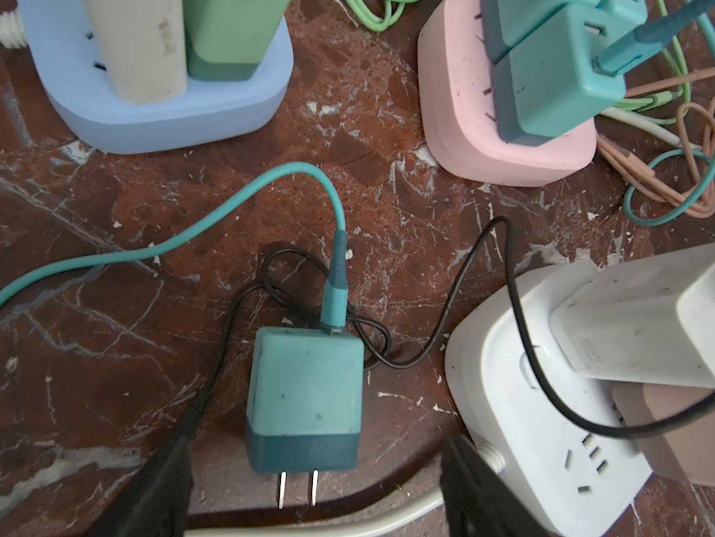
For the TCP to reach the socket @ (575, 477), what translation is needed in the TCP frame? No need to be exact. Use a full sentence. Reaching the socket @ (575, 477) means the fingers travel 0.11 m to the right, 0.07 m down and 0.04 m forward.
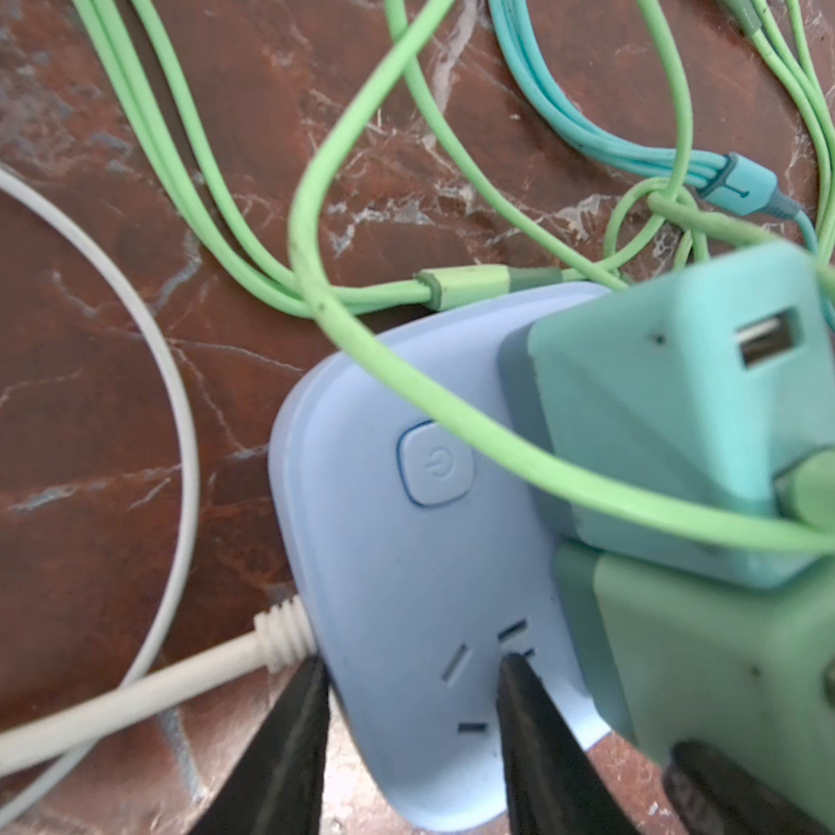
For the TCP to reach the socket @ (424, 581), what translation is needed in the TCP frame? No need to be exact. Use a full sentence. Reaching the socket @ (424, 581) means the fingers travel 0.00 m to the right, 0.02 m up and 0.01 m forward.
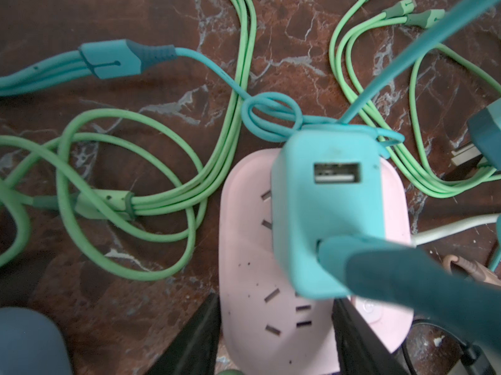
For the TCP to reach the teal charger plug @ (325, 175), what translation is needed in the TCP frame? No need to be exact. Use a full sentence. Reaching the teal charger plug @ (325, 175) means the fingers travel 0.01 m to the right, 0.07 m up and 0.01 m back.
